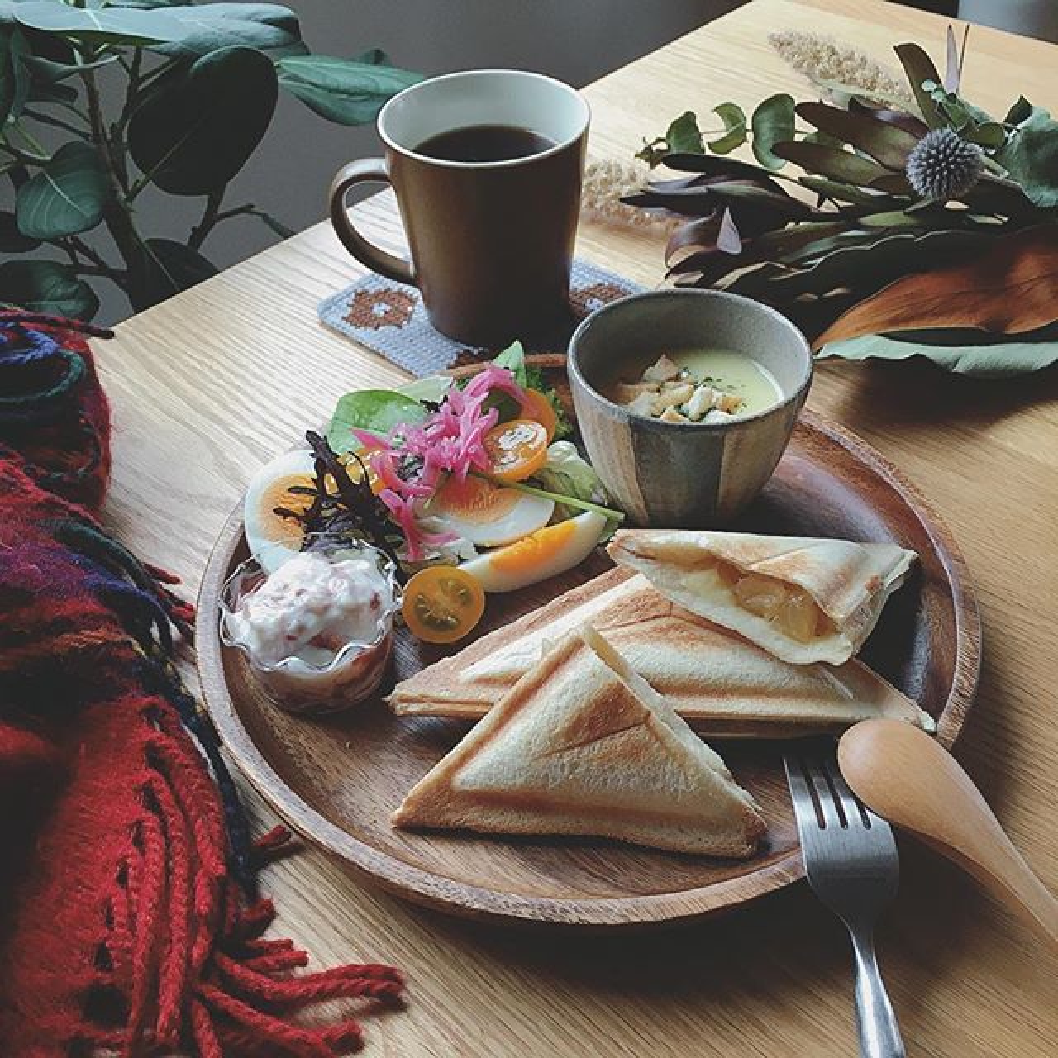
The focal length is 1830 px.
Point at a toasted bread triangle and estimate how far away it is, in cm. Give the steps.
Location: (668, 667)
Endpoints: (395, 686), (931, 721)
Size in pixels = √((931 − 395)² + (721 − 686)²) = 537 px
Real size ≈ 17.3 cm
Depth = focal length × real size / size in pixels = 1830 × 17.3 / 537 = 59.0 cm
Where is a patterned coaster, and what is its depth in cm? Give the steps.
Location: (415, 333)
Endpoints: (329, 326), (637, 290)
Size in pixels = √((637 − 329)² + (326 − 290)²) = 310 px
Real size ≈ 13.7 cm
Depth = focal length × real size / size in pixels = 1830 × 13.7 / 310 = 80.9 cm
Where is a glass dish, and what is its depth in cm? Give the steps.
Location: (344, 662)
Endpoints: (220, 635), (392, 643)
Size in pixels = √((392 − 220)² + (643 − 635)²) = 172 px
Real size ≈ 5.6 cm
Depth = focal length × real size / size in pixels = 1830 × 5.6 / 172 = 59.6 cm
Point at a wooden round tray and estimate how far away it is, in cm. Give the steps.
Location: (554, 870)
Endpoints: (290, 824), (971, 599)
Size in pixels = √((971 − 290)² + (824 − 599)²) = 717 px
Real size ≈ 23.0 cm
Depth = focal length × real size / size in pixels = 1830 × 23.0 / 717 = 58.7 cm
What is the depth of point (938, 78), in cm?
80.5
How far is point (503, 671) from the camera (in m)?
0.594
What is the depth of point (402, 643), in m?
0.635
